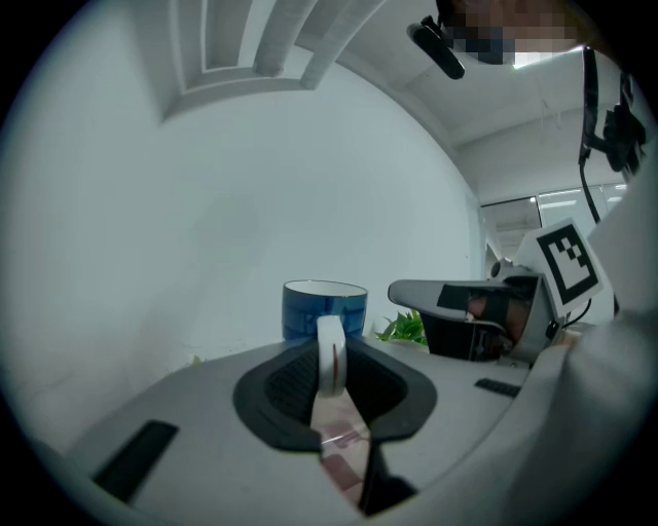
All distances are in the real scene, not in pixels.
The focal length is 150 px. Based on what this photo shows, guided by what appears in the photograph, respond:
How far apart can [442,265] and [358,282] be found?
30.98 inches

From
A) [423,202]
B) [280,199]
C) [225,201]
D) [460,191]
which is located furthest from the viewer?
[460,191]

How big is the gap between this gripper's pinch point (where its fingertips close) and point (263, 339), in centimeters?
41.0

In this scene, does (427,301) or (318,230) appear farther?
(318,230)

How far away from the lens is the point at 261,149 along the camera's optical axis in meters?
0.409

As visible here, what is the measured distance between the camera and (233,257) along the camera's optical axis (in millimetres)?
383

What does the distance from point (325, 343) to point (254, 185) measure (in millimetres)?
475

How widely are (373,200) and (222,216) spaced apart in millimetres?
570

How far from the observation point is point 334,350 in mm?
88

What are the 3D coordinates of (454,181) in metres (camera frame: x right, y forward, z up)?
(1.297, 1.235, 0.837)

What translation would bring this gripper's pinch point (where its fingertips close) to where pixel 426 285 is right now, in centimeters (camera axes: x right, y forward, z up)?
(7.4, 0.8, 3.4)

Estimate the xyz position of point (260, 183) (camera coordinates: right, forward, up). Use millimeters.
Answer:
(-207, 414, 237)

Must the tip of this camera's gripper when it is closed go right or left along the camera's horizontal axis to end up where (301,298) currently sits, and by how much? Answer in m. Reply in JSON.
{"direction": "left", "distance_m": 0.027}

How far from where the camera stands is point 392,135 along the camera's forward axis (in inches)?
28.94

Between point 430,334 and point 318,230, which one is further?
point 318,230

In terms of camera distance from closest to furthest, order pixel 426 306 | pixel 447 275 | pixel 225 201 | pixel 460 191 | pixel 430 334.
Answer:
pixel 426 306 → pixel 430 334 → pixel 225 201 → pixel 447 275 → pixel 460 191

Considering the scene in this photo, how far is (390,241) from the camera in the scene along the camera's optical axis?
679mm

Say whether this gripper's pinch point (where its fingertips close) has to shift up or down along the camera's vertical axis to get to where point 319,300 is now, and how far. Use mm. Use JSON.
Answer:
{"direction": "up", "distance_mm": 28}

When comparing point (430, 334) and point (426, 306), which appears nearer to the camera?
point (426, 306)

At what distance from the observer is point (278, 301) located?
44.2 centimetres

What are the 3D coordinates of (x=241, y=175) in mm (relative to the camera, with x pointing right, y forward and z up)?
(-260, 385, 256)

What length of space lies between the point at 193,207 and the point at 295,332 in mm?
453

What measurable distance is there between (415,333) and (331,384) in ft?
1.829

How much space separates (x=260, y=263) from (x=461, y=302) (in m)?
0.440

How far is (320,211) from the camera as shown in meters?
0.510

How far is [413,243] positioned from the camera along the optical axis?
0.776 m

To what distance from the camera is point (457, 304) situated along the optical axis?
9.3 cm
